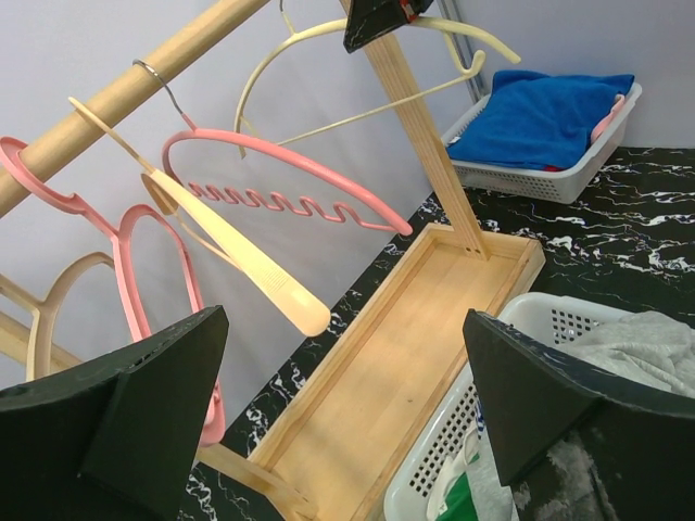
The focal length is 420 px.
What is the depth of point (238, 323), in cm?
78.8
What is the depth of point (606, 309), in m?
0.497
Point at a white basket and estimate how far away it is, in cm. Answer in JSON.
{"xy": [560, 187], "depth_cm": 73.6}
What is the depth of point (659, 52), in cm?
70.9
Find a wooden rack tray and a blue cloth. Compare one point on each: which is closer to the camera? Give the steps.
Wooden rack tray: pixel (339, 444), depth ~ 67.4 cm
Blue cloth: pixel (539, 118), depth ~ 80.5 cm
Depths: 67.4 < 80.5
Closer: wooden rack tray
